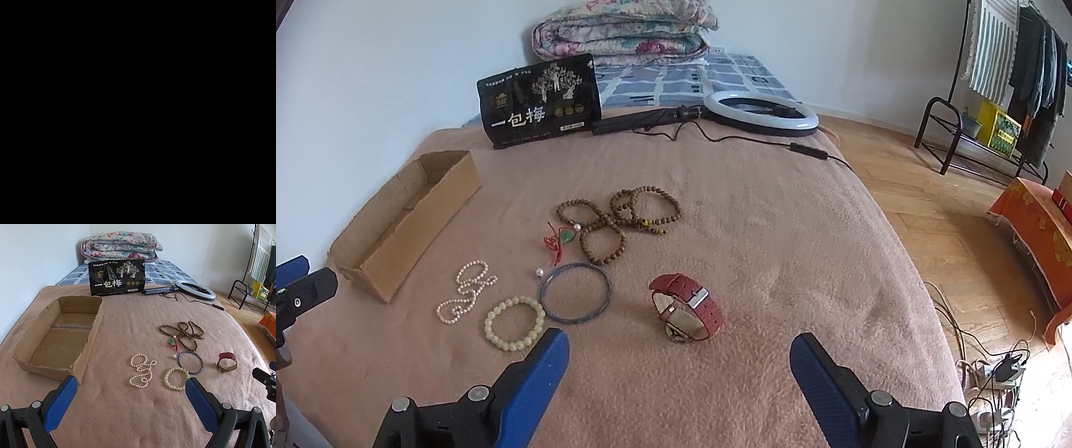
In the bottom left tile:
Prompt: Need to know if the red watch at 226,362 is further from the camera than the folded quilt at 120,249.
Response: nope

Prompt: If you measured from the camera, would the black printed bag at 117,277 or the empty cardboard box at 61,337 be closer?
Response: empty cardboard box

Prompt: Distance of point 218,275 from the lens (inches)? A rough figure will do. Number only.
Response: 64

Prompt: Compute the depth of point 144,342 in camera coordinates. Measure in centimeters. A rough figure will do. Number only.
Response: 34

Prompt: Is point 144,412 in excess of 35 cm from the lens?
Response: nope

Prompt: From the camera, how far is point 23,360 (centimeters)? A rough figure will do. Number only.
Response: 22

